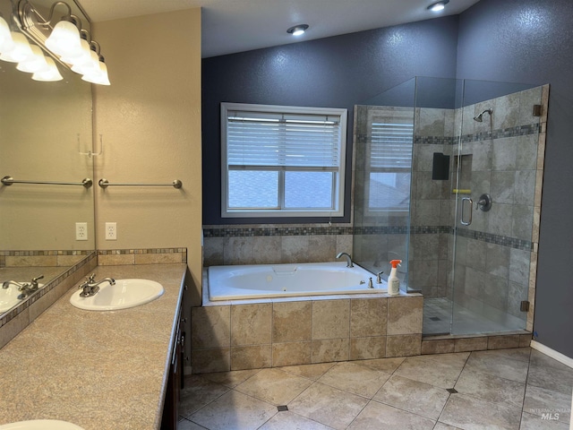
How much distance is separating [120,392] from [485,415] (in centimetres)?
212

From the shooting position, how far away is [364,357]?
288 cm

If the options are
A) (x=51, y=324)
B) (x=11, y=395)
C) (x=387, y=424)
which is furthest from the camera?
(x=387, y=424)

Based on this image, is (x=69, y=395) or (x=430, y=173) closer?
(x=69, y=395)

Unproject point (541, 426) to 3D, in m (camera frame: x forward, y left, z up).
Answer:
(2.07, -1.41, -1.18)

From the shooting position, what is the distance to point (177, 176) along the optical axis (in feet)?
8.23

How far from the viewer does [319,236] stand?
386cm

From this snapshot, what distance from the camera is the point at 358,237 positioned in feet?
12.7

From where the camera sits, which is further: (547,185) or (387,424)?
(547,185)

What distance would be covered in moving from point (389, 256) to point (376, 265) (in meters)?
0.20

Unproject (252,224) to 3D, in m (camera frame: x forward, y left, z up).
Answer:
(3.71, 0.34, -0.09)

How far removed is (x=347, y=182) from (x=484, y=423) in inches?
94.3

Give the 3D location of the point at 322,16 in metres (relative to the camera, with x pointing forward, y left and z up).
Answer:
(3.09, -0.30, 1.64)

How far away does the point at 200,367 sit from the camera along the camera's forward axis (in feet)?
8.66

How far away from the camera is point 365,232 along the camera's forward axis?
379 centimetres

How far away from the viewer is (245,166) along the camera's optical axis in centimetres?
370

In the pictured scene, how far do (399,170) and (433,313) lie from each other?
4.41 ft

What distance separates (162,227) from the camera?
252 cm

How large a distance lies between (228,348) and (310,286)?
1.19 meters

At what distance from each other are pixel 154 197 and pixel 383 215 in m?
2.12

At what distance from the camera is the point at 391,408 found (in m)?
2.25

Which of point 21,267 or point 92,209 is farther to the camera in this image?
point 92,209

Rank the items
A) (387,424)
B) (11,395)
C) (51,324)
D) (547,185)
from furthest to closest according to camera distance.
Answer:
(547,185), (387,424), (51,324), (11,395)
